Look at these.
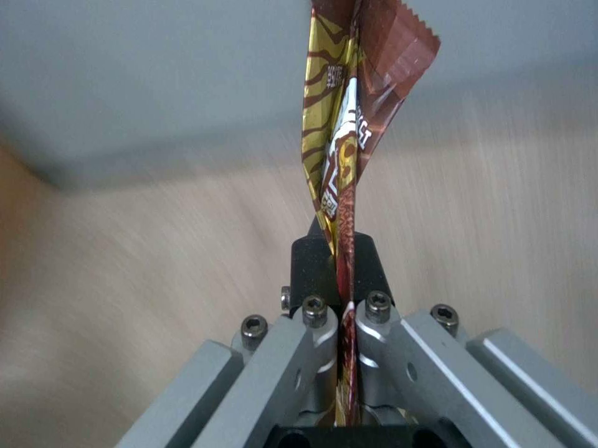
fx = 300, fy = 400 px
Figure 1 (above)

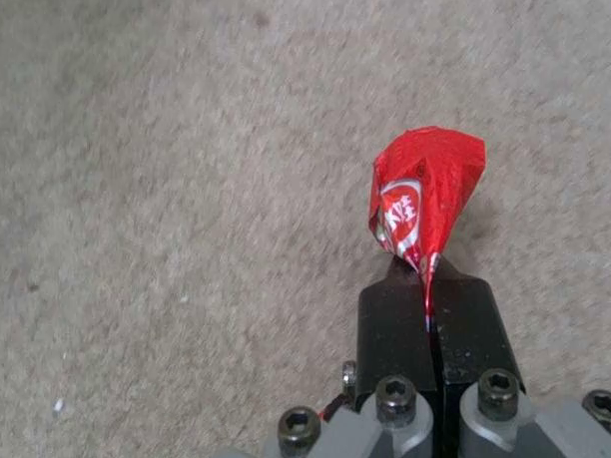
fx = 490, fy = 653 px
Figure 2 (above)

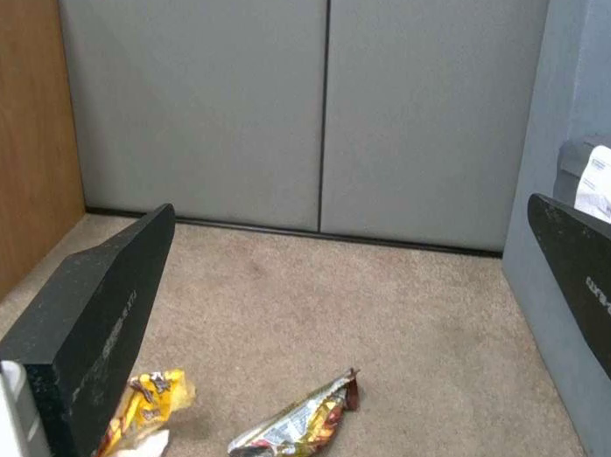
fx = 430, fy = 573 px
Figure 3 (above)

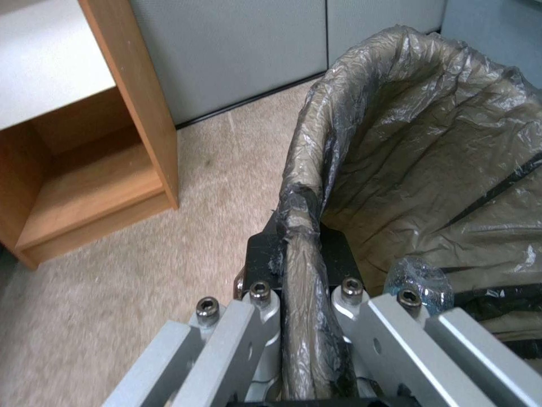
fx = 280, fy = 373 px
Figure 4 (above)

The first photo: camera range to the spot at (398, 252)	0.38m
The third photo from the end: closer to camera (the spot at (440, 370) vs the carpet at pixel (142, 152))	the spot at (440, 370)
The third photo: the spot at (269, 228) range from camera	0.93m
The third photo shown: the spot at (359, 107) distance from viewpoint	0.80m
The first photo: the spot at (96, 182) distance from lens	0.49m
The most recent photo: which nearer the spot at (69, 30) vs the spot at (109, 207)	the spot at (69, 30)
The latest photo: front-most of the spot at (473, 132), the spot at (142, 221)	the spot at (473, 132)
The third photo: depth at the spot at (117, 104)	0.83m
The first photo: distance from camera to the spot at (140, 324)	0.37m
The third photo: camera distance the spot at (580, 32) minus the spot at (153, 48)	-0.21m
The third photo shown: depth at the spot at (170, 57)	0.78m
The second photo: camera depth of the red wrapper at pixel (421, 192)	0.13m
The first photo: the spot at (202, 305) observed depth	0.37m
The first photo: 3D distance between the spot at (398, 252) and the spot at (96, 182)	0.47m
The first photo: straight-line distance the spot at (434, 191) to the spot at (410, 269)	0.10m
